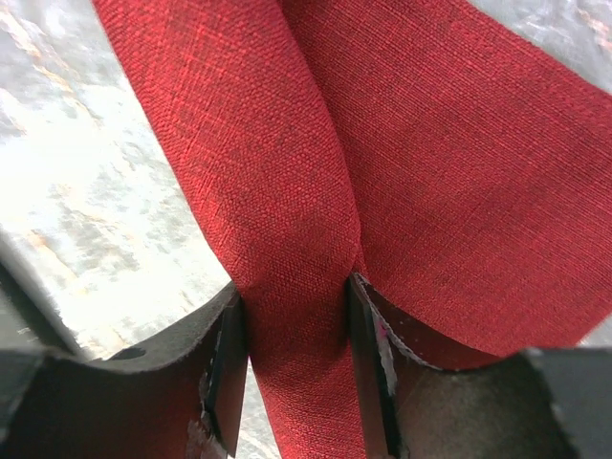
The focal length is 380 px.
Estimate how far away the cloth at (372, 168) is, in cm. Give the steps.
Physical span: about 13.0 cm
Edges: (207, 237), (582, 81)
Span in the image = sqrt((582 - 207)^2 + (237 - 81)^2) = 406 px
Depth = focal length * physical span / span in the image = 380 * 13.0 / 406 = 12.2 cm
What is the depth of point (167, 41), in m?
0.101
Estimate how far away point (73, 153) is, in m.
0.153
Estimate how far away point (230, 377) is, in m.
0.101
